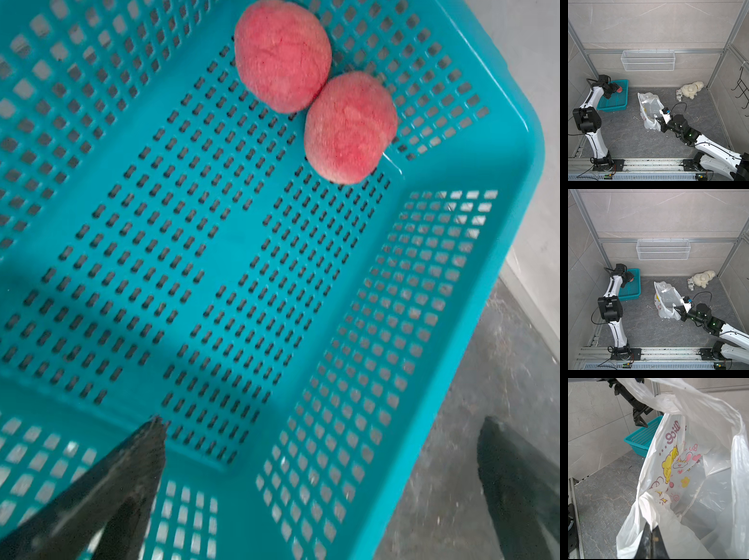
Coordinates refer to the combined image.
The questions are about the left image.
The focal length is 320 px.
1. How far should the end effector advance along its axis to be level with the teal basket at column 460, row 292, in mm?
109 mm
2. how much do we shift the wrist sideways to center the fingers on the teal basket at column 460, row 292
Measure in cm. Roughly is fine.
9 cm right
